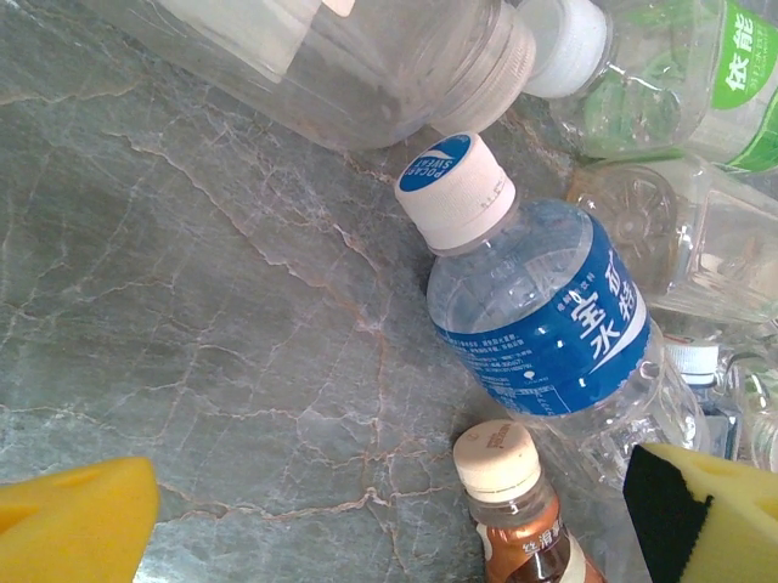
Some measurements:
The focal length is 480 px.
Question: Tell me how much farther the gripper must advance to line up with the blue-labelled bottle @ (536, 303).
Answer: 5.0 centimeters.

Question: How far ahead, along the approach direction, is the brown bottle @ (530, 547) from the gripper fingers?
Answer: 5.2 centimeters.

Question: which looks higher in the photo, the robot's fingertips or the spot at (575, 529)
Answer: The robot's fingertips.

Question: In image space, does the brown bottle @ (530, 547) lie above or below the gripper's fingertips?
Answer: Below.

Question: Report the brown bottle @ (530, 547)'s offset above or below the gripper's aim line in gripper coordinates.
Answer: 9.3 centimeters down.

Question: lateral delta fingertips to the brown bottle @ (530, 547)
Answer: 5.4 centimeters right.

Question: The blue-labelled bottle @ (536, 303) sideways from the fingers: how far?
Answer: 4.1 centimeters right.

